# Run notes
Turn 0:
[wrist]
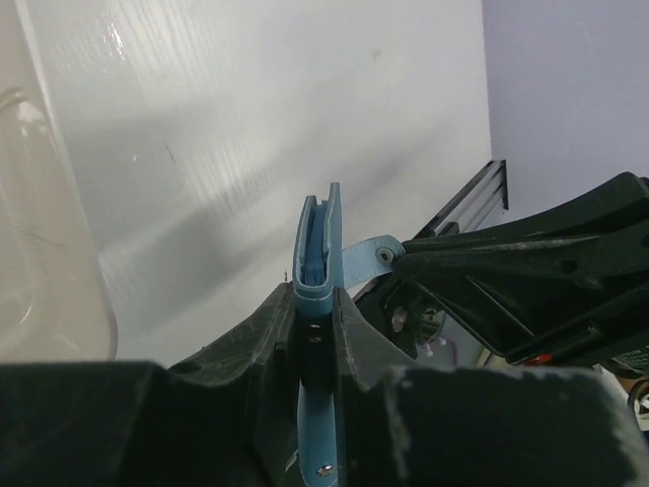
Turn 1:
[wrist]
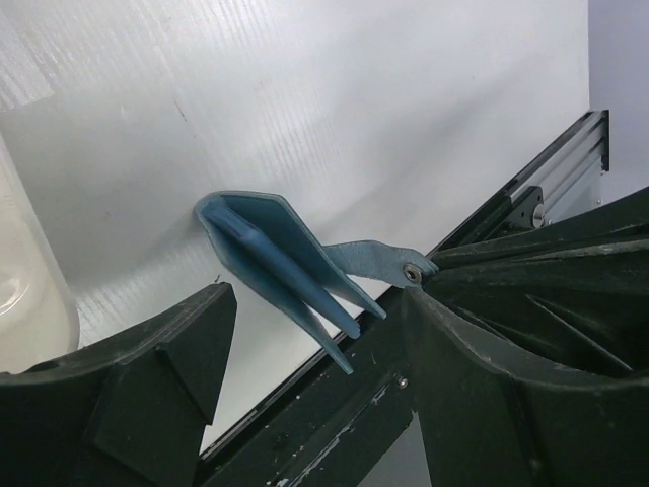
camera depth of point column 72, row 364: 73 millimeters.
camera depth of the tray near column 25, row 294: 183 millimeters.
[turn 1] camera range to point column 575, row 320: 146 millimeters.
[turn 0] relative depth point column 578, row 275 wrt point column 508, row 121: -478 millimeters.
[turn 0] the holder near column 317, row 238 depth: 143 millimeters.
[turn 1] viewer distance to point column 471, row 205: 397 millimeters.
